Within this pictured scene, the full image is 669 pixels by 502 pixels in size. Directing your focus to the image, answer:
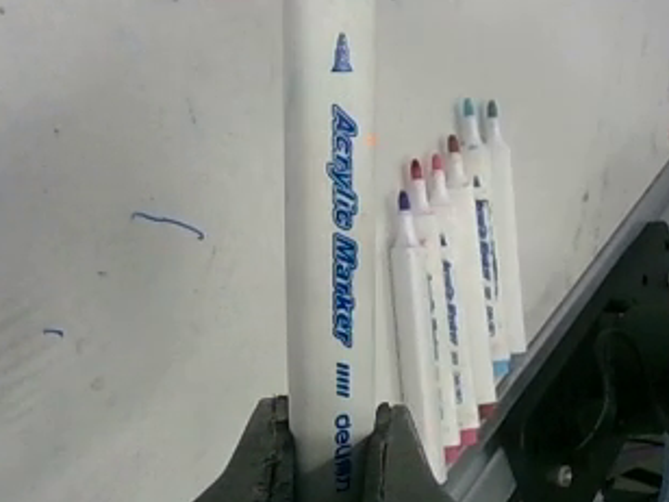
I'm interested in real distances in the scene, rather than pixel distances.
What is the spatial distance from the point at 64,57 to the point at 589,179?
0.960ft

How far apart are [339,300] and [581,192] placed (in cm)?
33.3

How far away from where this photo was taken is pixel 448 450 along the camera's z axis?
31.3 cm

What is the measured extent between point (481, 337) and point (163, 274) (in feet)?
0.472

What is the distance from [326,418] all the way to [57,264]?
116 mm

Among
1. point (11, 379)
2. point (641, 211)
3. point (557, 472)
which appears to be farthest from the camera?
point (641, 211)

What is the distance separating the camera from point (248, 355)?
0.255 meters

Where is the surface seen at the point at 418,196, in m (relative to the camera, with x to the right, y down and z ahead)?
(0.031, -0.020, 0.314)

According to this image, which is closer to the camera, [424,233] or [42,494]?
[42,494]

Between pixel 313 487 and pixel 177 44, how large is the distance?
0.519 feet

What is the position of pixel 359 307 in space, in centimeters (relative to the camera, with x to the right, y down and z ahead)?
(0.4, 0.8, 11.6)

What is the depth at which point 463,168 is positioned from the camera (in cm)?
33.1

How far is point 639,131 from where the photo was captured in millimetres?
482

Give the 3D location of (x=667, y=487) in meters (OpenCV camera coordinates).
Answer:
(0.192, 0.136, 0.468)

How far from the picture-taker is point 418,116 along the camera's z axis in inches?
12.75

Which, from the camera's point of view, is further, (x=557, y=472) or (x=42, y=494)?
(x=557, y=472)

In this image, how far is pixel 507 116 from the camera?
1.220ft

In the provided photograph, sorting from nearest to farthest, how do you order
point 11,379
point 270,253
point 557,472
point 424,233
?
point 11,379 < point 270,253 < point 424,233 < point 557,472

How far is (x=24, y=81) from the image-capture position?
0.209 meters

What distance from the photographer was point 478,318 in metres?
0.329

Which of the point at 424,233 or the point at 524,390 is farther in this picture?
the point at 524,390

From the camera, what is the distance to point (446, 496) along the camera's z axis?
9.8 cm

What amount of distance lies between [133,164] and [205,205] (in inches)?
1.01
